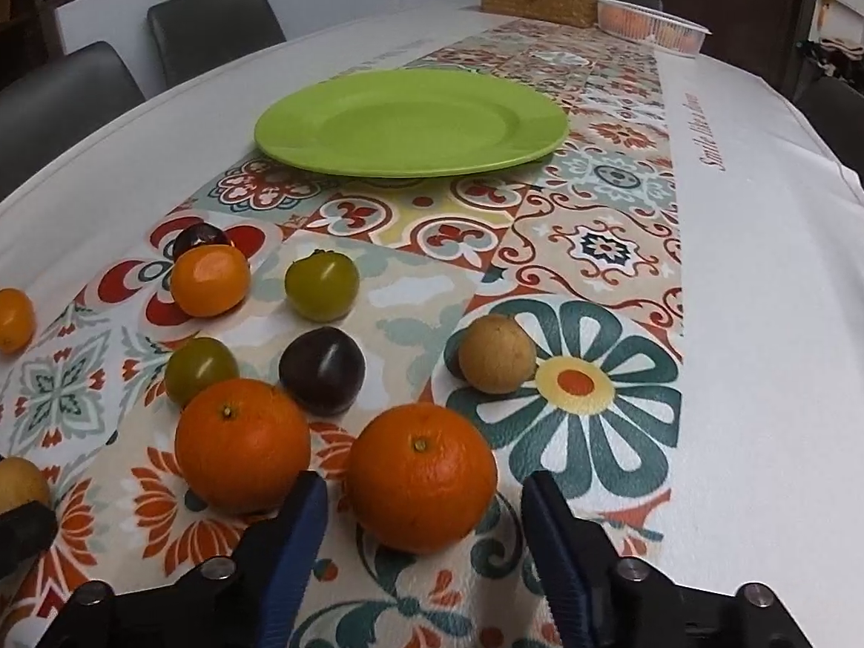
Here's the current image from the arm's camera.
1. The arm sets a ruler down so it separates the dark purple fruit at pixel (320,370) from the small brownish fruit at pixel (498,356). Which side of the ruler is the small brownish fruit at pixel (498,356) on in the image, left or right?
Right
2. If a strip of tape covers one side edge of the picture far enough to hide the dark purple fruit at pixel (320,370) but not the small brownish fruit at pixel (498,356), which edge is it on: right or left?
Left
